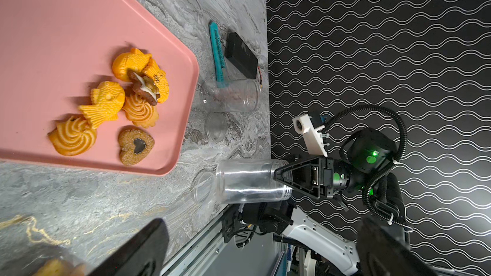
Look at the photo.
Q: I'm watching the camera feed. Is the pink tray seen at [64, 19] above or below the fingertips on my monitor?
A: Above.
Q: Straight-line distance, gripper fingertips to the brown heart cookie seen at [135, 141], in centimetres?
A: 26.4 cm.
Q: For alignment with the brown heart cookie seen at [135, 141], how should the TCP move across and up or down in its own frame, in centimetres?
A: 18.4 cm to the left, 6.7 cm down.
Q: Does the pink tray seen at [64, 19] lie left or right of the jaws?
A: Left.
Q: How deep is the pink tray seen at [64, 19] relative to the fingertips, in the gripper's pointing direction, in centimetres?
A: 17.7 cm.
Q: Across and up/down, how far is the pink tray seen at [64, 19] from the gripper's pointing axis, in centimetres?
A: 21.8 cm to the left, 8.1 cm up.
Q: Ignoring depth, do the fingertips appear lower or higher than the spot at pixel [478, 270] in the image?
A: Higher.
